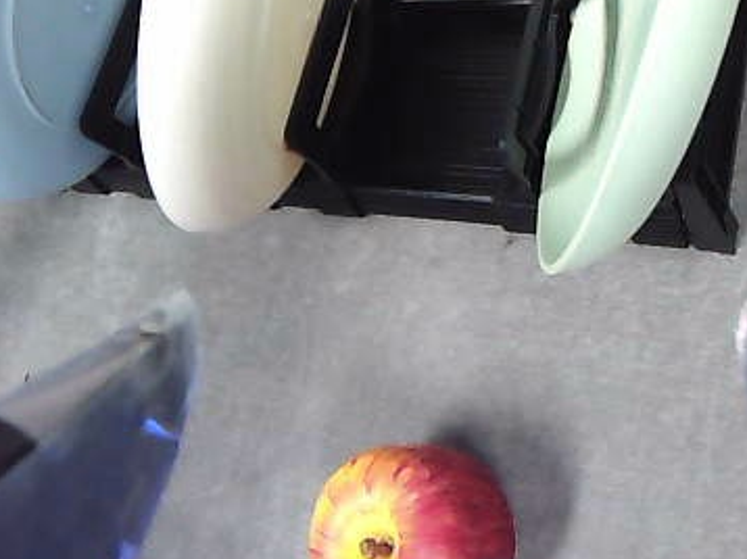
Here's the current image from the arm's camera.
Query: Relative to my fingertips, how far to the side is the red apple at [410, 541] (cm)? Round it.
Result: left: 2 cm
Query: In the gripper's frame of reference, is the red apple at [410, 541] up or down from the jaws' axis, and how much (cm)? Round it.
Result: down: 17 cm
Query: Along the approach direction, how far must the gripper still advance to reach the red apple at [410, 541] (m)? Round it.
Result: 0.14 m
